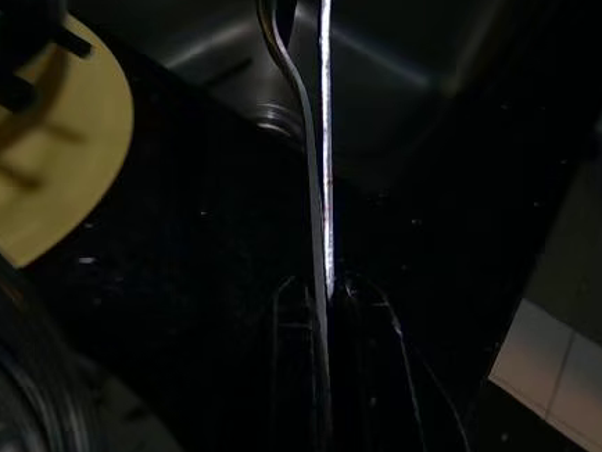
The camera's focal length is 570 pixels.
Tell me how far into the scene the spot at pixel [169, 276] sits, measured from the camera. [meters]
0.216 m
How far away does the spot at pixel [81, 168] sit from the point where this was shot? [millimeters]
224 mm
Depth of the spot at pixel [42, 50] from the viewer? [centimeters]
22.4 cm
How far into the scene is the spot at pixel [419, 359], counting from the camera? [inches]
3.2 in
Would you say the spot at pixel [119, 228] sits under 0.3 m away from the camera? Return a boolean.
true
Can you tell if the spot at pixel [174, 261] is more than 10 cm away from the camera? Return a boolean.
true
